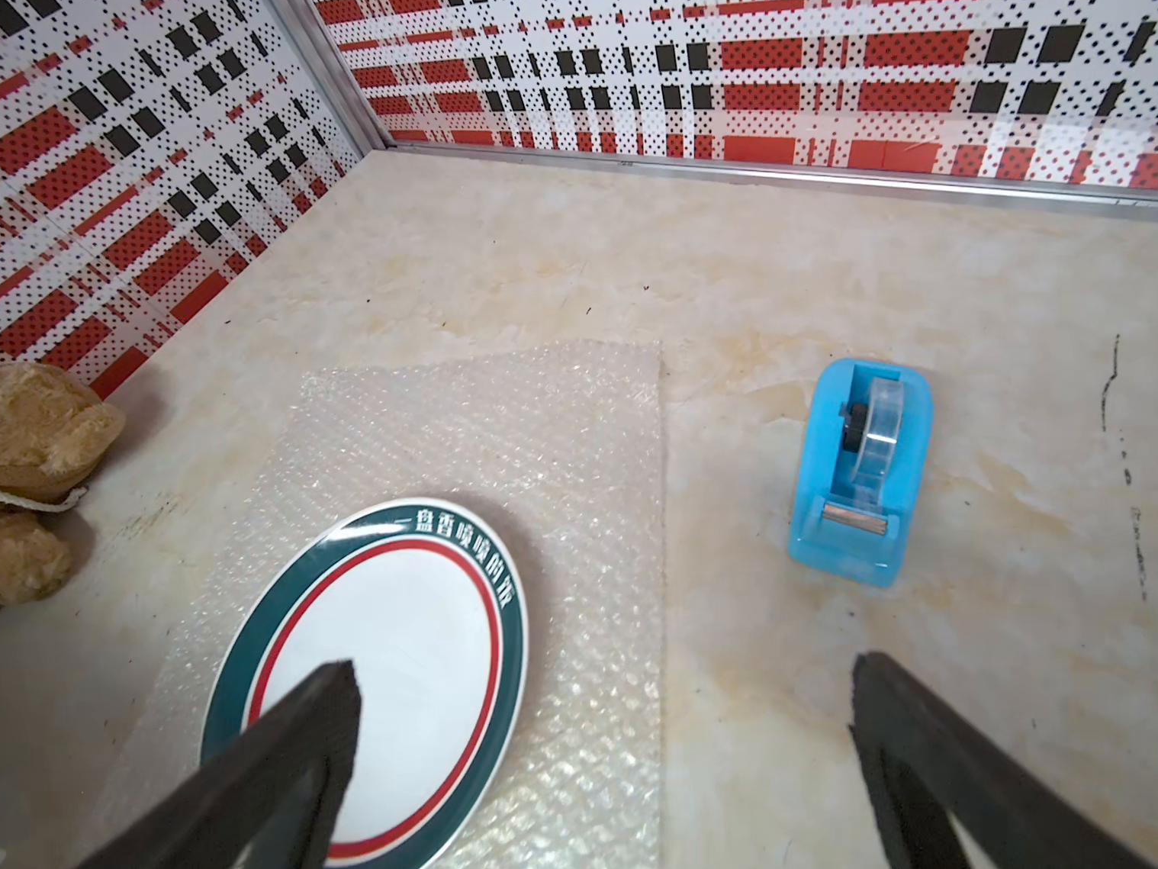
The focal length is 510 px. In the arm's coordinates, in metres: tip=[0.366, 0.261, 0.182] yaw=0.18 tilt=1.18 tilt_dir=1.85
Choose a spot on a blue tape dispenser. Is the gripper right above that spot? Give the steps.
Blue tape dispenser: pixel (869, 429)
Spot straight below the gripper: (685, 806)
Error right in the image ≈ 0.107 m
Error up in the image ≈ 0.131 m
Image right, in the arm's axes = (cos(yaw), sin(yaw)) = (cos(0.18), sin(0.18)) = (0.984, 0.179)
Image up, in the arm's axes = (-sin(yaw), cos(yaw)) = (-0.179, 0.984)
Move = error right × image right + error up × image up = 0.107 × (0.984, 0.179) + 0.131 × (-0.179, 0.984) = (0.082, 0.148) m
Goal = tip + move = (0.366, 0.261) + (0.082, 0.148) = (0.448, 0.409) m
Distance to move = √(0.082² + 0.148²) = 0.169 m
Lined up (within 0.02 m)? 0.169 ≥ 0.02, so no
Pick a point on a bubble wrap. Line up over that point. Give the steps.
Bubble wrap: pixel (528, 436)
Spot straight below the gripper: (685, 806)
Error right in the image ≈ -0.087 m
Error up in the image ≈ 0.198 m
Image right, in the arm's axes = (cos(yaw), sin(yaw)) = (cos(0.18), sin(0.18)) = (0.984, 0.179)
Image up, in the arm's axes = (-sin(yaw), cos(yaw)) = (-0.179, 0.984)
Move = error right × image right + error up × image up = -0.087 × (0.984, 0.179) + 0.198 × (-0.179, 0.984) = (-0.121, 0.179) m
Goal = tip + move = (0.366, 0.261) + (-0.121, 0.179) = (0.245, 0.440) m
Distance to move = √((-0.121)² + 0.179²) = 0.216 m
Lined up already (within 0.02 m)? 0.216 ≥ 0.02, so no
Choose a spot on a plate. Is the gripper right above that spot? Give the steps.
Plate: pixel (401, 595)
Spot straight below the gripper: (685, 806)
Error right in the image ≈ -0.158 m
Error up in the image ≈ 0.098 m
Image right, in the arm's axes = (cos(yaw), sin(yaw)) = (cos(0.18), sin(0.18)) = (0.984, 0.179)
Image up, in the arm's axes = (-sin(yaw), cos(yaw)) = (-0.179, 0.984)
Move = error right × image right + error up × image up = -0.158 × (0.984, 0.179) + 0.098 × (-0.179, 0.984) = (-0.173, 0.068) m
Goal = tip + move = (0.366, 0.261) + (-0.173, 0.068) = (0.193, 0.329) m
Distance to move = √((-0.173)² + 0.068²) = 0.186 m
Lined up (within 0.02 m)? 0.186 ≥ 0.02, so no
